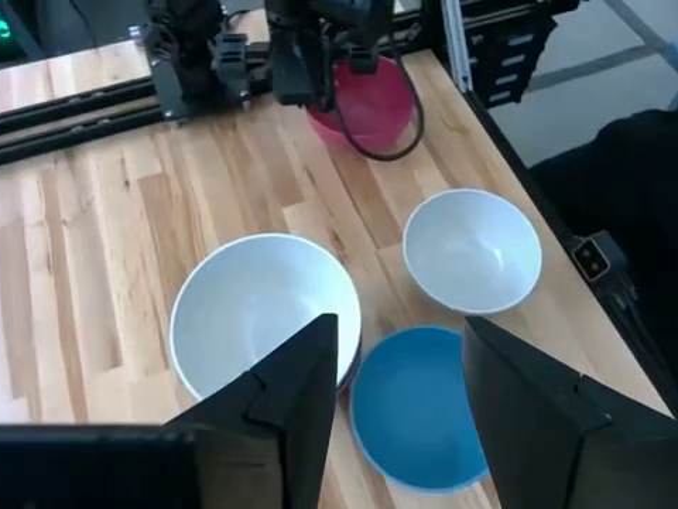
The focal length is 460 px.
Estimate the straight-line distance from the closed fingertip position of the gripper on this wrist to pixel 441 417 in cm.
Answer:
40.2

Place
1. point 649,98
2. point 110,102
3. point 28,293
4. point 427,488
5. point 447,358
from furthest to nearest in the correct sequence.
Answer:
point 649,98 > point 110,102 > point 28,293 > point 447,358 > point 427,488

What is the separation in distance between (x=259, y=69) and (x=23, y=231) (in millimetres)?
382

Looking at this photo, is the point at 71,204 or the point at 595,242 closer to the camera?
the point at 595,242

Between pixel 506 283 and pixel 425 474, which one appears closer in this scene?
pixel 425 474

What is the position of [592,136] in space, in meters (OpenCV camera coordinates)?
(1.033, -0.480, 1.797)

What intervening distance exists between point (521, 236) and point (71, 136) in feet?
2.031

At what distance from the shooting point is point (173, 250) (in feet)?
1.927

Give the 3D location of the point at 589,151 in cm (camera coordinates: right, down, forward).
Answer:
(54.0, -22.1, 95.1)

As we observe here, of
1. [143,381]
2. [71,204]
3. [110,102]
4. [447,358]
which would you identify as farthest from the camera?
[110,102]

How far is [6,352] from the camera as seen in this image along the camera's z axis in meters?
0.533

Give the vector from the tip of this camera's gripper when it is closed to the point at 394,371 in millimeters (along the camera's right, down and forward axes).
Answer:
(43, 103, 372)

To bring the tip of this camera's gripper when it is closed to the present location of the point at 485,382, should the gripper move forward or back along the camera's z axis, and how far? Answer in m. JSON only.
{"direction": "back", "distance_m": 0.021}

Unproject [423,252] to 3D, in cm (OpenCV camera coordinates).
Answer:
(9.9, -0.2, 52.9)

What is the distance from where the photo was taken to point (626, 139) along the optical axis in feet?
2.919

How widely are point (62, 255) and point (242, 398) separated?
61.7 centimetres

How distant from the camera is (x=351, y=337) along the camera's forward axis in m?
0.367

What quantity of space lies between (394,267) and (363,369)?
0.521 ft

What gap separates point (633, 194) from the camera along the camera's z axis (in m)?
0.862

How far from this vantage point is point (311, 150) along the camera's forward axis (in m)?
0.657

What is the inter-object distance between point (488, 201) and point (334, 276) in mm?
240

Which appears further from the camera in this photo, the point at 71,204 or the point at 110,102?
the point at 110,102

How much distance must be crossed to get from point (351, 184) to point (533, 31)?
464 mm

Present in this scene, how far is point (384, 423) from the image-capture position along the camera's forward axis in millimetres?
463

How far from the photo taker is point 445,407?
1.556ft

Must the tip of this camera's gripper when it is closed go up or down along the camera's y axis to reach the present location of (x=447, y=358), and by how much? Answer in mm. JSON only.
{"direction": "down", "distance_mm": 90}

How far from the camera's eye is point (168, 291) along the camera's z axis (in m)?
0.562
